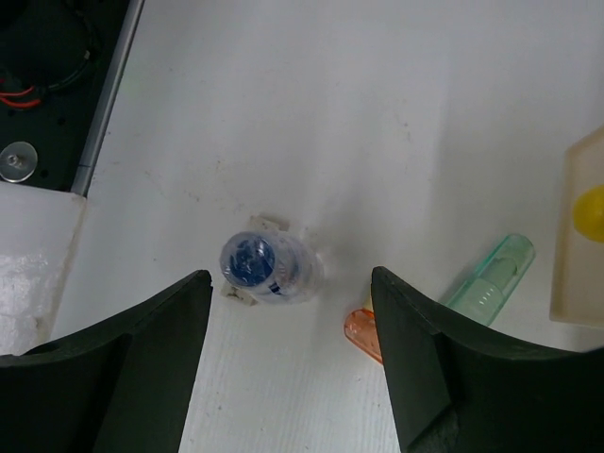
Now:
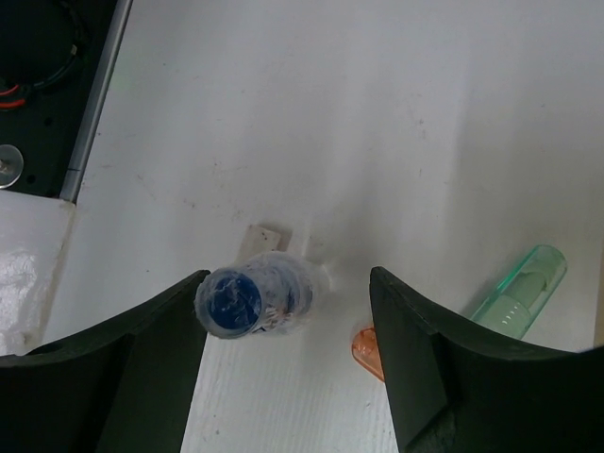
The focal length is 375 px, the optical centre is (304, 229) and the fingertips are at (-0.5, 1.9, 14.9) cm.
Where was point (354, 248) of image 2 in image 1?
[346, 238]
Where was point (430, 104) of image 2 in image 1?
[414, 109]
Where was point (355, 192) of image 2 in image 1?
[346, 187]
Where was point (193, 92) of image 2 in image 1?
[197, 96]
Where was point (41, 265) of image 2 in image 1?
[52, 254]
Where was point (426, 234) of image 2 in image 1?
[411, 225]
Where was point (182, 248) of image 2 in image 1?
[188, 237]
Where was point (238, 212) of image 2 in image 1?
[239, 205]
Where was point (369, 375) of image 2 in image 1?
[360, 352]
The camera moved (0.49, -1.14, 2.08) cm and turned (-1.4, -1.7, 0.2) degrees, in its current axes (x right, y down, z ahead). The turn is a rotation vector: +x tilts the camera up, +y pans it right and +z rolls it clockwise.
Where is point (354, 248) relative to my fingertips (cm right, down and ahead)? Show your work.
In image 1: (346, 238)
Lens distortion: small
Corrected for the turn = (346, 238) rotated by (1.4, 1.7, -0.2) degrees = (357, 229)
Disparity in y = 229 - 248 = -19 px
Pixels from centre = 229 - 229 = 0 px
Depth = (focal length * move down - pixels from centre * move ahead) / disparity = (375 * (-1.14) - 0 * 2.08) / (-19) = (-427.5 - 0) / (-19) = -427.5 / (-19) = 22.5 cm
Right of the camera = (x - centre x) * depth / focal length = (354 - 304) * 22.5 / 375 = 3.0 cm
Down from the camera = (y - centre y) * depth / focal length = (248 - 229) * 22.5 / 375 = 1.1 cm
From the fingertips = (right, down, depth) - fingertips = (3.0, 1.1, 22.5) - (-0.5, 1.9, 14.9) = (3.5, -0.8, 7.6) cm
Between the fingers? no
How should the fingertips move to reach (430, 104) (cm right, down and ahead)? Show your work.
In image 1: (414, 109)
Lens distortion: small
Corrected for the turn = (414, 109) rotated by (1.4, 1.7, -0.2) degrees = (427, 97)
Disparity in y = 97 - 104 = -7 px, too small to triangulate
Estimated depth ≈ 22.5 cm
Right of the camera ≈ 7.7 cm
Down from the camera ≈ -7.6 cm
From the fingertips = (right, down, depth) - fingertips = (7.7, -7.6, 22.5) - (-0.5, 1.9, 14.9) = (8.2, -9.5, 7.6) cm
Between the fingers? no
